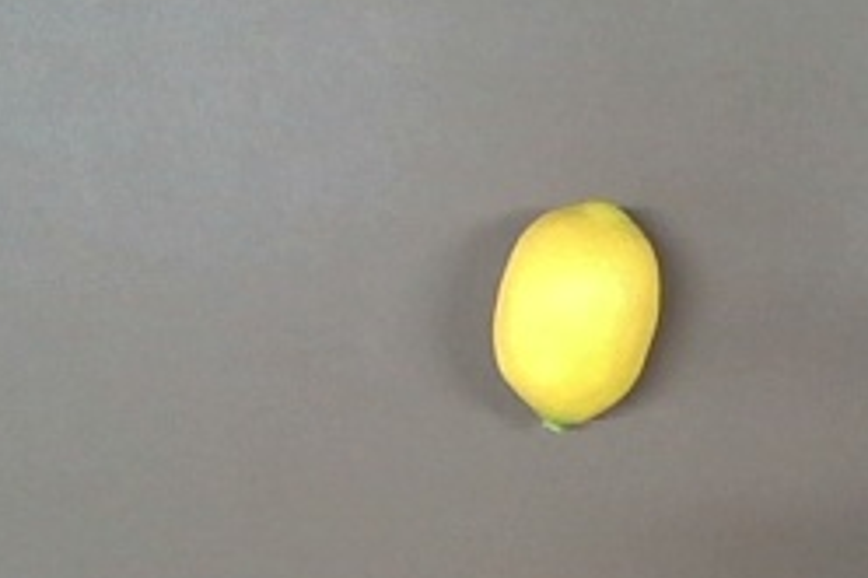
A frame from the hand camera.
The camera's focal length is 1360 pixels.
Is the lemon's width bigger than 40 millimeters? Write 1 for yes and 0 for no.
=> 1
